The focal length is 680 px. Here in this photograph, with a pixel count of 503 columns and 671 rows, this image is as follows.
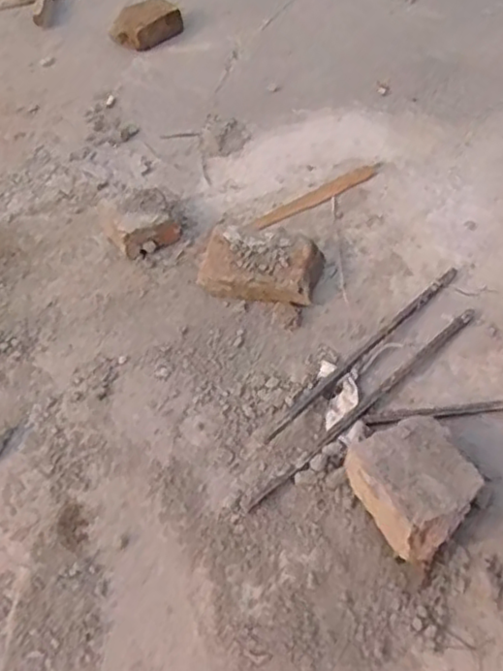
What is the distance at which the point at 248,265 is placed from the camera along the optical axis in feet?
2.771

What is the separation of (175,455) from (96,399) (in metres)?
0.121

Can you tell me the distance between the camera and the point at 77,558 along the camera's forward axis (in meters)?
0.715

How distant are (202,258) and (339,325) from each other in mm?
198

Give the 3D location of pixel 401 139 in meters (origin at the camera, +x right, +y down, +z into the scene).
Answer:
(0.233, -0.305, 1.012)

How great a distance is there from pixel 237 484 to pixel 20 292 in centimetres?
39.9

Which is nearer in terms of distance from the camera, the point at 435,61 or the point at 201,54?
the point at 435,61

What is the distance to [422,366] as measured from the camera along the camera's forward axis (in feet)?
2.572

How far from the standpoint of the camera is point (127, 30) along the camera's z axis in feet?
4.018

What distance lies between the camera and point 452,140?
0.993 metres

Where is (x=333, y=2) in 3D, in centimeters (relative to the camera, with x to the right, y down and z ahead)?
(16.1, -65.8, 126.1)

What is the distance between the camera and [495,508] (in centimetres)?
68.0

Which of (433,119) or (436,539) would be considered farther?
(433,119)

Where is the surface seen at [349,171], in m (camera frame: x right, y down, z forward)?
(0.145, -0.244, 0.980)

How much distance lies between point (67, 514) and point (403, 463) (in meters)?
0.339

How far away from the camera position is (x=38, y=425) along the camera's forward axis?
2.615ft

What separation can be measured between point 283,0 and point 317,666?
1.152m

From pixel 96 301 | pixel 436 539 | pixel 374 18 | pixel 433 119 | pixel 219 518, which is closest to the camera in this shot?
pixel 436 539

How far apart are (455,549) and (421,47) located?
2.771 feet

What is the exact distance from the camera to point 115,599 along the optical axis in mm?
690

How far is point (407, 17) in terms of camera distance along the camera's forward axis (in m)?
1.165

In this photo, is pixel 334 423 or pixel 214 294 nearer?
pixel 334 423

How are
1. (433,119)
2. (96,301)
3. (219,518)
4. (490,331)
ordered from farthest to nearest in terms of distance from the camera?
(433,119) > (96,301) > (490,331) > (219,518)
